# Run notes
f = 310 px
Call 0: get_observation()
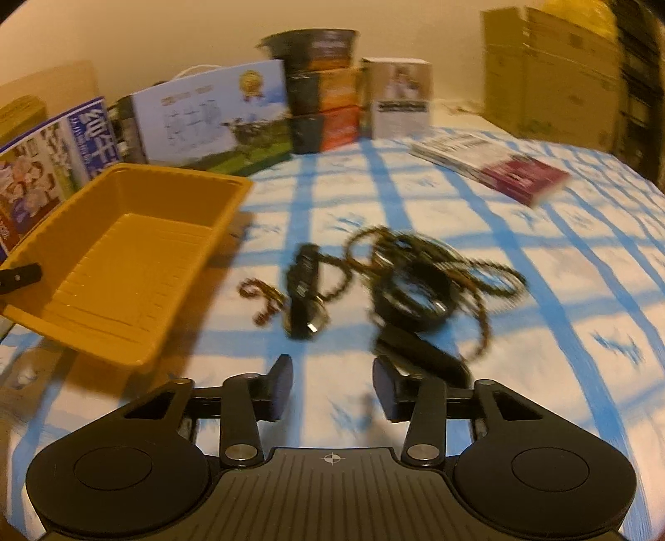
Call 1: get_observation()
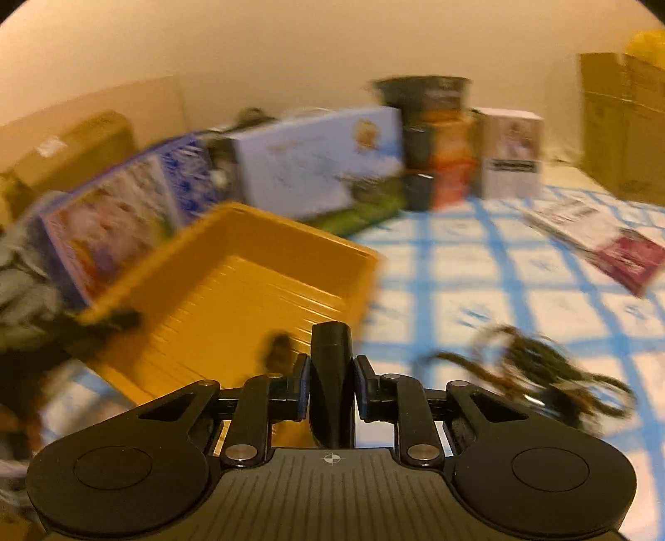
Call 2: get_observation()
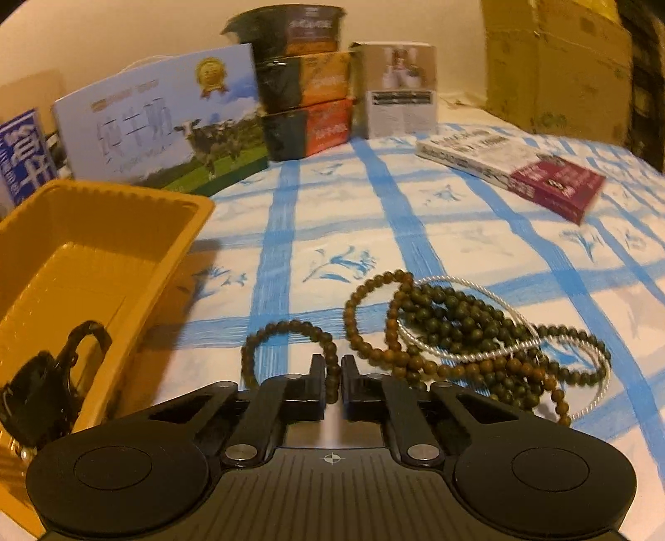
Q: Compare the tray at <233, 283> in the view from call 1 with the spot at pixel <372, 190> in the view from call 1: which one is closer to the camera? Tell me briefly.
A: That's the tray at <233, 283> in the view from call 1.
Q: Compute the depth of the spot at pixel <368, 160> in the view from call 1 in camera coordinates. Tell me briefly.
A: 45.3 centimetres, roughly.
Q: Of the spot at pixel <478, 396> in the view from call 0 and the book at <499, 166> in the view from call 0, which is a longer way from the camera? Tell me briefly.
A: I'd go with the book at <499, 166> in the view from call 0.
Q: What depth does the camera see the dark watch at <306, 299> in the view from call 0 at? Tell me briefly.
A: 22.3 centimetres from the camera.
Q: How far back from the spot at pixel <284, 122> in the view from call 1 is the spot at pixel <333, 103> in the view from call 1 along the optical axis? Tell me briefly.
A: I'd say 68.3 centimetres.
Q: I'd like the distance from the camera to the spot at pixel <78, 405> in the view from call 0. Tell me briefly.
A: About 18.1 centimetres from the camera.
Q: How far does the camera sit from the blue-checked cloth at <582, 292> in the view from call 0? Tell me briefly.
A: Roughly 23.3 centimetres.
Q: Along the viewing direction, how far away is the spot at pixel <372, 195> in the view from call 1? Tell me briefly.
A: About 48.7 centimetres.
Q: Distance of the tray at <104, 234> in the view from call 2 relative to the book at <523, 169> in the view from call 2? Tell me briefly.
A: Looks like 48.3 centimetres.
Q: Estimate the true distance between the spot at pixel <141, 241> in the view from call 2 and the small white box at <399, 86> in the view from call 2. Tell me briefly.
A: Somewhere around 46.1 centimetres.
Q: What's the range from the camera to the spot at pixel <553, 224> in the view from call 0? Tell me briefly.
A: About 32.6 centimetres.
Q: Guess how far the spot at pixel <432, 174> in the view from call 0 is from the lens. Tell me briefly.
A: Roughly 45.1 centimetres from the viewpoint.
